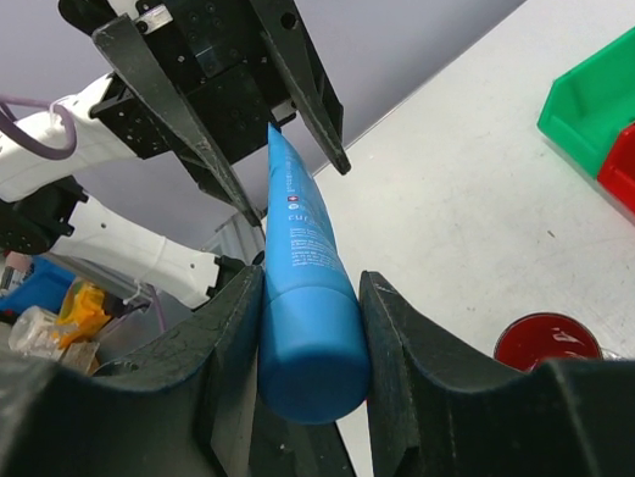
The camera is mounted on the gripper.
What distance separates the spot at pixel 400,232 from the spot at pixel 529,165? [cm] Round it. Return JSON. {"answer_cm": 20}
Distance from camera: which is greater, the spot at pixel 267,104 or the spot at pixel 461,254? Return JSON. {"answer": "spot at pixel 461,254"}
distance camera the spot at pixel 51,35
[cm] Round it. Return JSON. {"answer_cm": 65}
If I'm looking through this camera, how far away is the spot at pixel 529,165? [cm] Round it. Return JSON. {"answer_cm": 63}
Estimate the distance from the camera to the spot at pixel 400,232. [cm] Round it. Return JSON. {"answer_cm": 70}
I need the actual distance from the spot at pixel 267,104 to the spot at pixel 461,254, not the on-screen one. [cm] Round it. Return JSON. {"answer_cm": 42}
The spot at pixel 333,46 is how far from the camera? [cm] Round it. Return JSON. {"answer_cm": 81}
